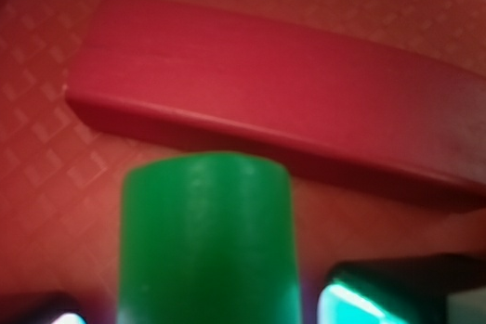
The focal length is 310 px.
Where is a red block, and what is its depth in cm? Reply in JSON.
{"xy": [295, 133], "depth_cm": 5.9}
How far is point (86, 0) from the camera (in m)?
0.086
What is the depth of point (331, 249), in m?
0.071
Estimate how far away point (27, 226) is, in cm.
7.3
